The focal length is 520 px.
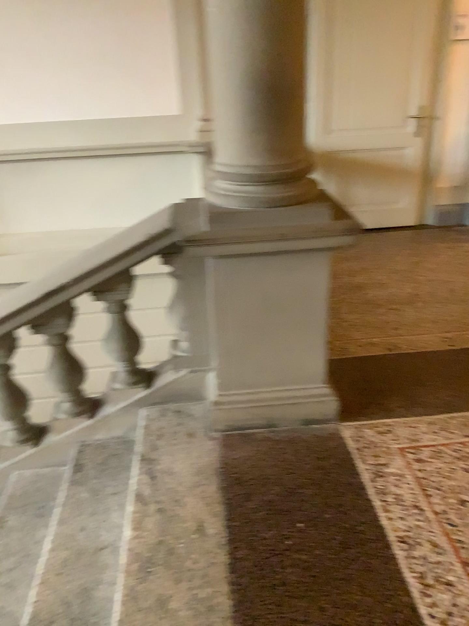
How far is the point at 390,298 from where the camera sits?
3.48 m

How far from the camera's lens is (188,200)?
2.15 meters

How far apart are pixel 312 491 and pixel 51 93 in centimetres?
393

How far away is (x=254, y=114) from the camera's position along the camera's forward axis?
186 cm

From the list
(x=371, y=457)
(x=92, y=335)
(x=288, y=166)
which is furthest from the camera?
(x=92, y=335)

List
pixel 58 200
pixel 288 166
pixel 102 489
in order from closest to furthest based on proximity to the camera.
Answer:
1. pixel 288 166
2. pixel 102 489
3. pixel 58 200

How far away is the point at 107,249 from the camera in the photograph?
2354mm

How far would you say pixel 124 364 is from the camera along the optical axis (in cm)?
246

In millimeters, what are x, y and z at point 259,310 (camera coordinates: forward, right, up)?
(2105, 103, -18)

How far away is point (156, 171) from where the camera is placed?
4676 mm

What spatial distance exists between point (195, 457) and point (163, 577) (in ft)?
1.84

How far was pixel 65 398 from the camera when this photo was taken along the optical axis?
8.38 ft

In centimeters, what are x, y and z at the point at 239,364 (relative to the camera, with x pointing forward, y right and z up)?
(221, 3, -25)

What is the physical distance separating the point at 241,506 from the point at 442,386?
1214 millimetres

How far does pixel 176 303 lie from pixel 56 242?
9.28ft

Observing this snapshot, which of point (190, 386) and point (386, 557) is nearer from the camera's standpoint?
point (386, 557)

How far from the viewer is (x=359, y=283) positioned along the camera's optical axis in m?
3.74

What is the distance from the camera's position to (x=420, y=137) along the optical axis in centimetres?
461

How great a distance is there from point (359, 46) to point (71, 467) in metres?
3.89

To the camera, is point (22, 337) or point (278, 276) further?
point (22, 337)

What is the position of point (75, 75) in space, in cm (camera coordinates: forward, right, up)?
(433, -131, 192)

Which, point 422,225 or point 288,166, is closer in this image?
point 288,166

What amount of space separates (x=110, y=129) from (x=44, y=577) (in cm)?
364
